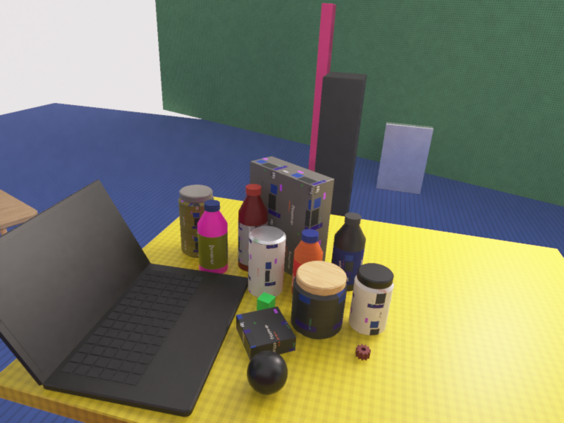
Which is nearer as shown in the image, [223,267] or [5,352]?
[223,267]

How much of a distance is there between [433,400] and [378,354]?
101 mm

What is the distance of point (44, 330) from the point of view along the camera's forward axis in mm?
576

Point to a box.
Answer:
[265, 332]

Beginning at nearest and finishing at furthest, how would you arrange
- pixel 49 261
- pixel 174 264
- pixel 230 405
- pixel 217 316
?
pixel 230 405, pixel 49 261, pixel 217 316, pixel 174 264

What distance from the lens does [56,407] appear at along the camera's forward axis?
0.547 meters

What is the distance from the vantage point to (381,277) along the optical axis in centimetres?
64.7

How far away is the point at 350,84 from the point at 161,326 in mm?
1520

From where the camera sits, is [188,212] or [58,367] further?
[188,212]

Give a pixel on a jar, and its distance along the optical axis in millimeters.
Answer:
(319,299), 630 millimeters

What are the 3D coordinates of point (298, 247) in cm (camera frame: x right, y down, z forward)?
(3.0, 6.5, 73.6)

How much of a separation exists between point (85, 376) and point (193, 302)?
0.674ft

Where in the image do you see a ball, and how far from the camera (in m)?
(267, 372), 0.539 m

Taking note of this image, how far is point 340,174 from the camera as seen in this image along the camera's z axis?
2.059 m

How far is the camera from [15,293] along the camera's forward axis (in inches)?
21.82

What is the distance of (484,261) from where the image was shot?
3.032 ft

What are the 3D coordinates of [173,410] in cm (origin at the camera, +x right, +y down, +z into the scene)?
(-13.9, 25.4, 52.5)

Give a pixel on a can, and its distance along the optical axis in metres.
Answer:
(266, 261), 0.720 metres

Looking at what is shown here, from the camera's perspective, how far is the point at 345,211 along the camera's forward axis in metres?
2.133

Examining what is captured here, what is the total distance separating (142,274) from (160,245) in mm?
133

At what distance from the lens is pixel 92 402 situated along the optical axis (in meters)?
0.542
